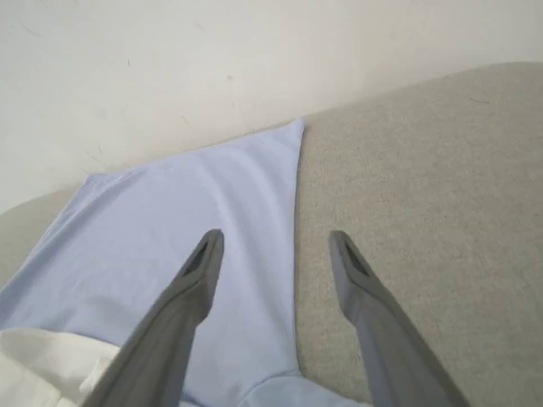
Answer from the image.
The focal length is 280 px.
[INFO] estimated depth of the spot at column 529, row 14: 0.381 m
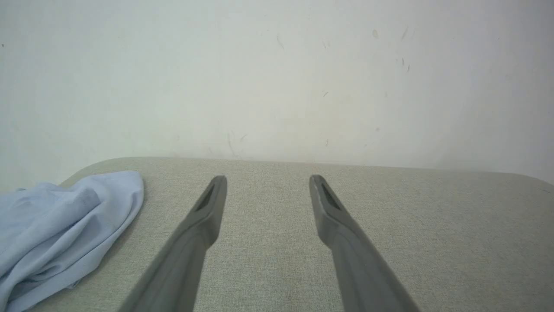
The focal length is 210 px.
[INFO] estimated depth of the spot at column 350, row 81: 0.497 m
